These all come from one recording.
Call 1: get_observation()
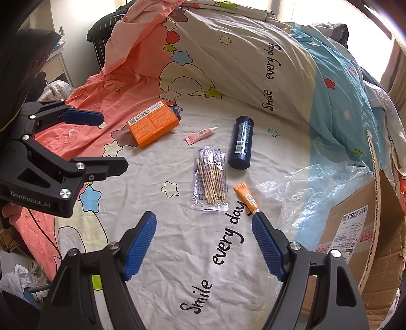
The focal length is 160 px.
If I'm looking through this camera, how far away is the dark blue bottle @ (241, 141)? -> Approximately 0.298 m.
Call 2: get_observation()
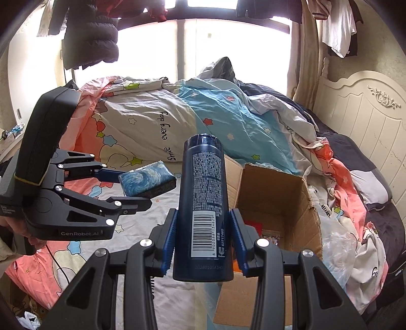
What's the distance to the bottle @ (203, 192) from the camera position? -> Approximately 0.112 m.
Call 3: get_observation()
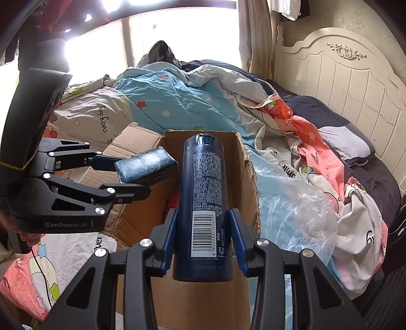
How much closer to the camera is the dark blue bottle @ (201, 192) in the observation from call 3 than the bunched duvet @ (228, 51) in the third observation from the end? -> 0.196 m.
